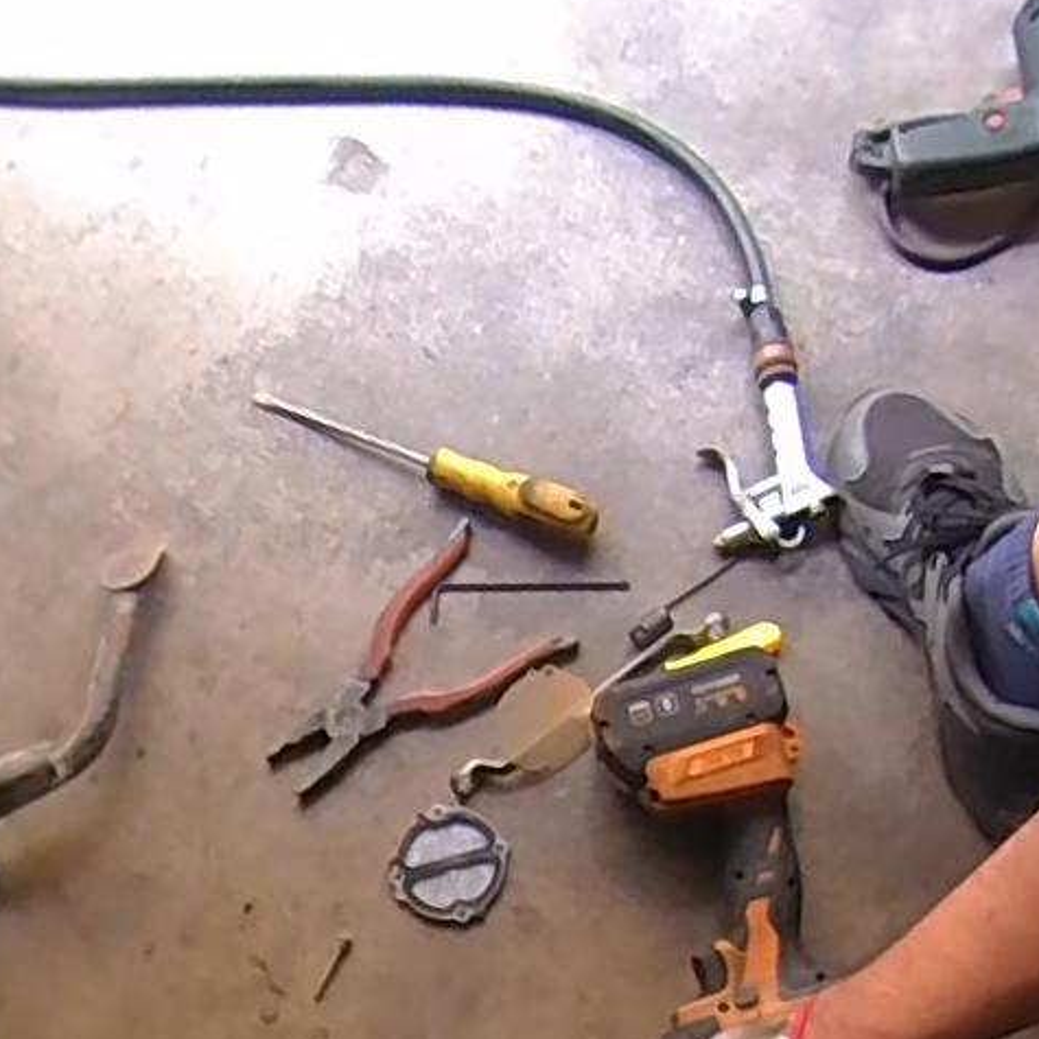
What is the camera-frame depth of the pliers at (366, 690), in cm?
74.8
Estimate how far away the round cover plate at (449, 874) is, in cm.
71.9
